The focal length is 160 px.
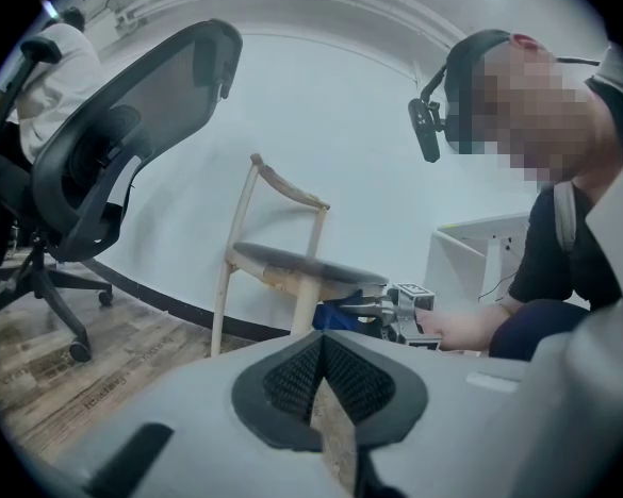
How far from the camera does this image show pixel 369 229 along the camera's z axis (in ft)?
2.465

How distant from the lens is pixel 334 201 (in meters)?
0.736

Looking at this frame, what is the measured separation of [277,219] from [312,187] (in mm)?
222

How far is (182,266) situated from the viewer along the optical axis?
2.064 feet

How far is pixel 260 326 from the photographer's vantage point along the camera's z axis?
2.152 ft

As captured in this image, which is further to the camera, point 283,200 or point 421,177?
point 421,177

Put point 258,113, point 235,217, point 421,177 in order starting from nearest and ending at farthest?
point 235,217, point 258,113, point 421,177

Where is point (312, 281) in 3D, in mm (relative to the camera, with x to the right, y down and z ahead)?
(1, 43, 210)

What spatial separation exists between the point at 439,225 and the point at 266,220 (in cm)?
98.4

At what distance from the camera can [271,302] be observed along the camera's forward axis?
0.675 metres

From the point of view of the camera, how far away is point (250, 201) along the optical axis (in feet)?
2.252

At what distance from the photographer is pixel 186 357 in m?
0.398

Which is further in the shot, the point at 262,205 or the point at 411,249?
the point at 411,249

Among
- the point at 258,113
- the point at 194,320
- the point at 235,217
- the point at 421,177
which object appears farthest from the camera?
the point at 421,177

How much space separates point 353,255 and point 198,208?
0.754 metres

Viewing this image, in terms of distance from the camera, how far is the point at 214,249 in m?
0.654

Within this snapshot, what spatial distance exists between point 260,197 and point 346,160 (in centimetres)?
46.8

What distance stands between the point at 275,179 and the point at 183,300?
67.8 centimetres

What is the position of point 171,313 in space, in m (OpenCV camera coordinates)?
(-0.672, 0.302, 0.601)

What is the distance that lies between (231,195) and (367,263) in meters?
0.710

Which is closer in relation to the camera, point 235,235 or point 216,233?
point 235,235

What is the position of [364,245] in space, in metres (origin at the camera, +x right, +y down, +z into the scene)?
(0.254, -0.019, 0.744)

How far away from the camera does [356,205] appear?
749 mm
